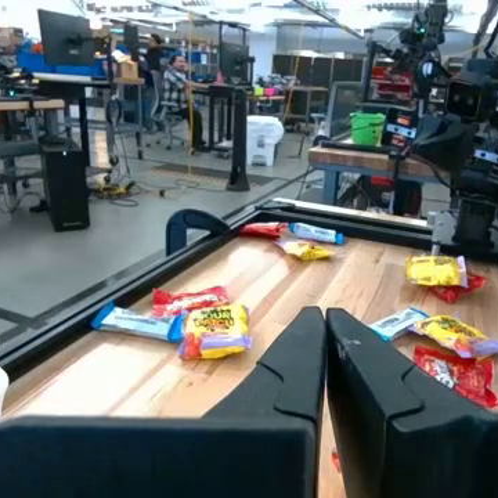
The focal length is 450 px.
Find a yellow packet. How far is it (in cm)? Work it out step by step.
Location: (432, 270)
Edge pixels: (407, 271), (466, 271)
Size in pixels = 466 - 407 = 59 px
Real size ≈ 7.6 cm
Distance = focal length · real size / size in pixels = 450 · 7.6 / 59 = 58.0 cm
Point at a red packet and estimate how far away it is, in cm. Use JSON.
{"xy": [464, 374], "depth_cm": 40.0}
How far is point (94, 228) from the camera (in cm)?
335.1
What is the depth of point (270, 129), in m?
5.396
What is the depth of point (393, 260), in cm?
67.9
